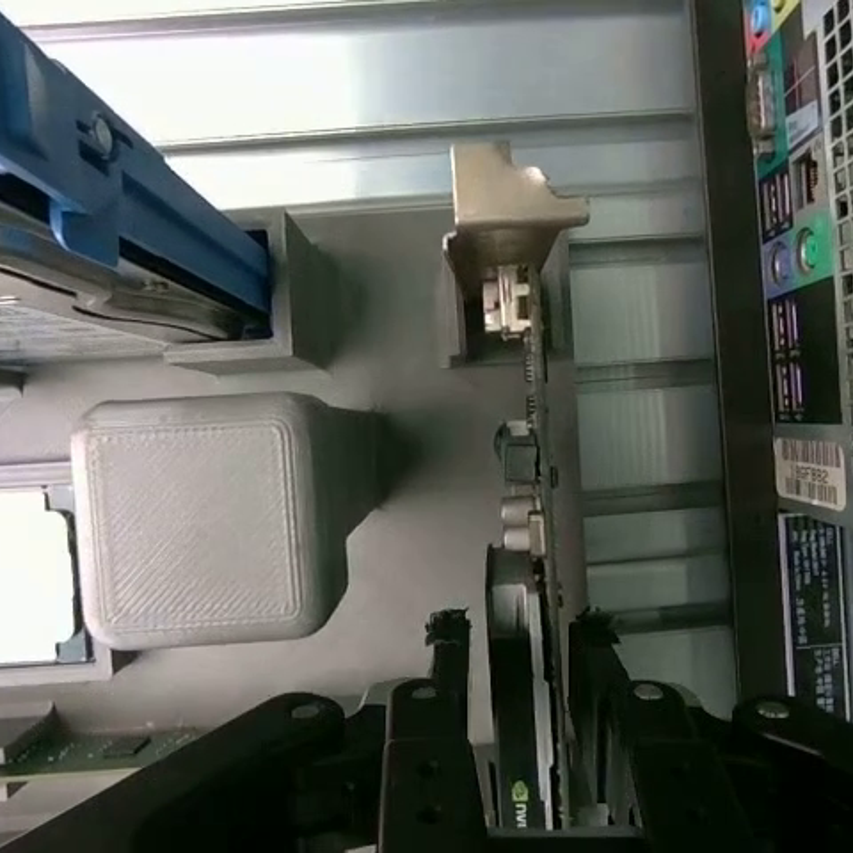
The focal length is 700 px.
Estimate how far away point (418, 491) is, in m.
0.218
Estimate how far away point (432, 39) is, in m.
0.218
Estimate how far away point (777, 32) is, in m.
0.184
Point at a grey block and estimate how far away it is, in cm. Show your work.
Position in the image: (207, 516)
Endpoints: (221, 397), (236, 642)
Apparent size = √((236 − 221)² + (642 − 397)²) = 245 px
Physical size ≈ 2.7 cm
Distance from the camera = focal length × physical size ÷ apparent size = 700 × 2.7 ÷ 245 = 7.7 cm
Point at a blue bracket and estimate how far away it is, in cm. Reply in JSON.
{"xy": [93, 198], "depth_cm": 9.0}
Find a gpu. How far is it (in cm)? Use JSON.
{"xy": [539, 516], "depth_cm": 14.3}
